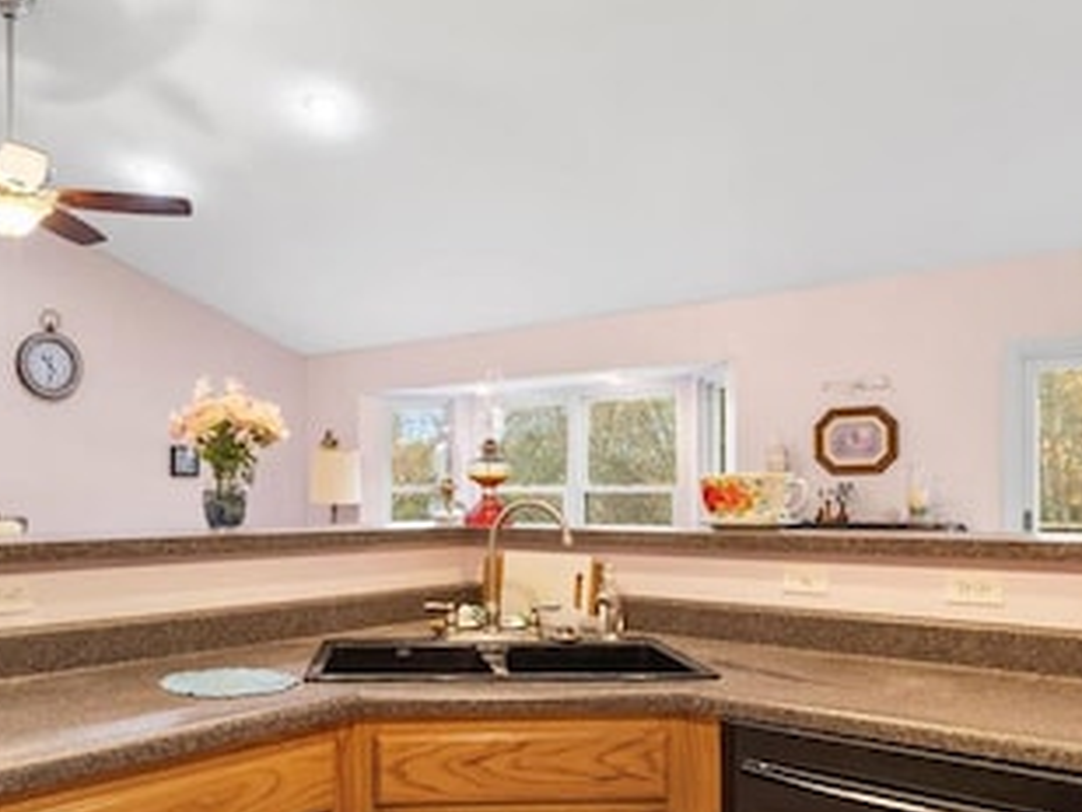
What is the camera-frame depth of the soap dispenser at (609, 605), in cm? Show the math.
Opposite edges: (609, 567), (609, 638)
Physical size parallel to the image plane ≈ 16.7 cm
Size in the image = 638 − 567 = 71 px
Focal length ≈ 1010 px
Distance from the camera = focal length × physical size ÷ size in the image = 1010 × 16.7 ÷ 71 = 237.6 cm
